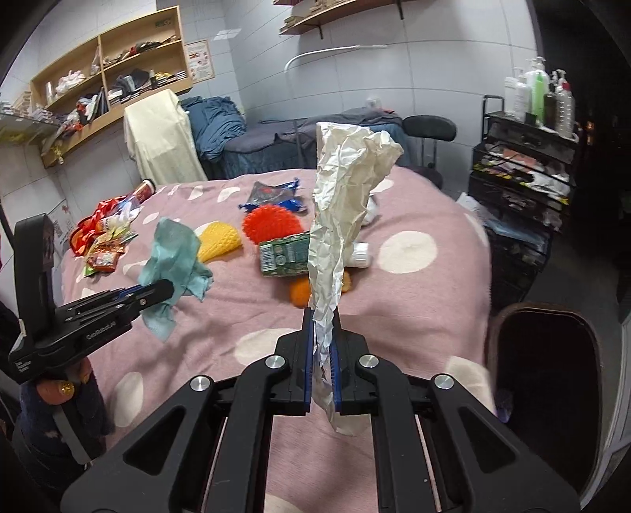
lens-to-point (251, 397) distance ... 6.1 cm
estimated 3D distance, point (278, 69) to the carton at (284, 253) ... 229.2 cm
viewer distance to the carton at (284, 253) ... 29.1 cm
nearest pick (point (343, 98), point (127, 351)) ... point (127, 351)
